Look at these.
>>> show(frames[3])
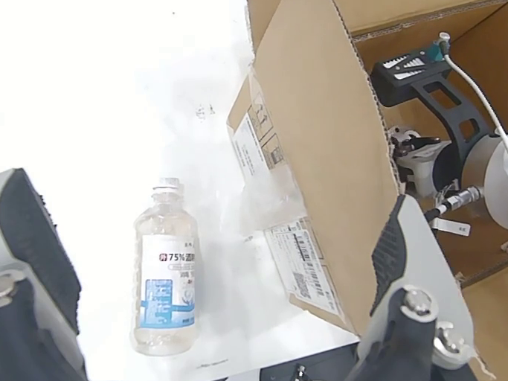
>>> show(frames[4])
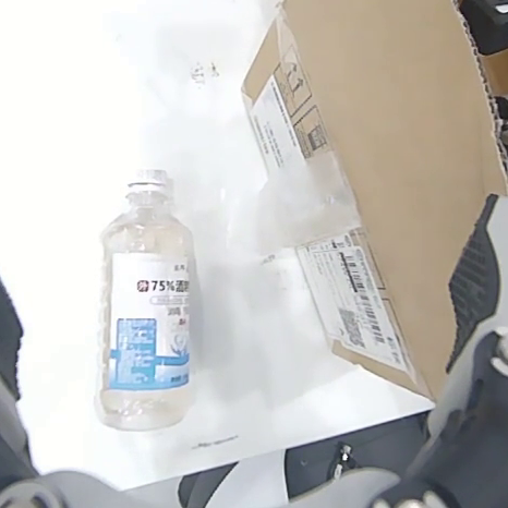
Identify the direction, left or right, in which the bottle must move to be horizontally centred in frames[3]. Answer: right
